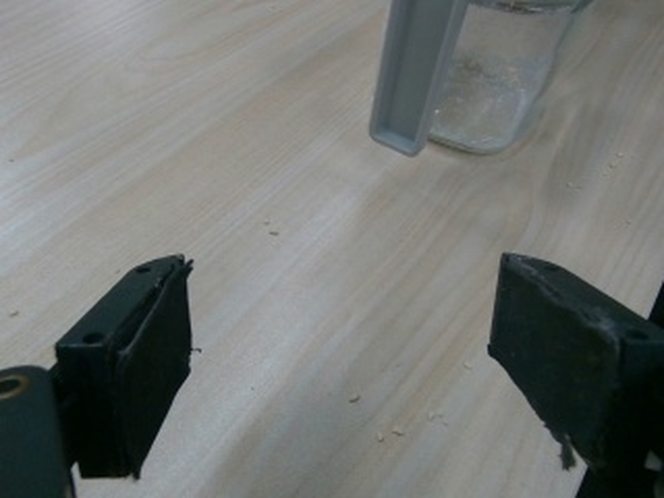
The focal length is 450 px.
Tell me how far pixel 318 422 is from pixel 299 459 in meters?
0.012

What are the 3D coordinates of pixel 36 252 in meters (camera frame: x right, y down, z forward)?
(-0.113, 0.001, 0.164)

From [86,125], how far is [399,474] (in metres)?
0.199

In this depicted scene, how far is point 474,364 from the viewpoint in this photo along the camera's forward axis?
0.149 metres

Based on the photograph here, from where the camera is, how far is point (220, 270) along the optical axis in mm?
164

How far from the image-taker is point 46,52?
24.1 centimetres

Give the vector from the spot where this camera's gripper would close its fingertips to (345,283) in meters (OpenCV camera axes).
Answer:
(0.001, 0.005, 0.050)

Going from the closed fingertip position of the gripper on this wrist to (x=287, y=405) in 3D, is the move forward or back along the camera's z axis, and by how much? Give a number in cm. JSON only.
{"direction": "forward", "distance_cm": 2.3}

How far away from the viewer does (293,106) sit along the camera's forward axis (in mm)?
223

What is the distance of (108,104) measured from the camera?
0.217m

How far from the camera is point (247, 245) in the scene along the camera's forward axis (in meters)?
0.172

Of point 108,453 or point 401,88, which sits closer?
point 108,453

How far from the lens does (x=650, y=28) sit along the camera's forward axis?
0.934 feet

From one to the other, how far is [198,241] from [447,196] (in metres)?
0.104

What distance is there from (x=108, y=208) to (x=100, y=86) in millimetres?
88

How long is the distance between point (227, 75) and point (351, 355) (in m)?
0.166

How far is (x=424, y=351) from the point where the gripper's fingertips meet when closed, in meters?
0.053

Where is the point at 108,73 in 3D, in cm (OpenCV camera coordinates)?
(-11.9, -9.3, 23.3)

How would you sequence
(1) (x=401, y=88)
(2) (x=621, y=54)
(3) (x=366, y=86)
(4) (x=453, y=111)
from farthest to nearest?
(2) (x=621, y=54) > (3) (x=366, y=86) > (4) (x=453, y=111) > (1) (x=401, y=88)

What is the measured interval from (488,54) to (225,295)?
0.133 metres

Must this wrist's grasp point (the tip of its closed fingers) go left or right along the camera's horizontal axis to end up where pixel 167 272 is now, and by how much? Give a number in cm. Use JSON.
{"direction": "left", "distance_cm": 3.5}

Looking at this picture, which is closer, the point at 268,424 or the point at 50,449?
the point at 50,449

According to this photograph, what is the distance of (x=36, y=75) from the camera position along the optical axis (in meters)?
0.228

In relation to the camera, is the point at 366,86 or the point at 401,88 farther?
the point at 366,86

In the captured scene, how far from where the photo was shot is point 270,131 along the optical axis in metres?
0.211

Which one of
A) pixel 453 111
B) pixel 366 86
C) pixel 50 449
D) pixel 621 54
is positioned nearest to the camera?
pixel 50 449

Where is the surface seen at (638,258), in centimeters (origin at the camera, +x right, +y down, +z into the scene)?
(11.7, 0.4, 17.8)
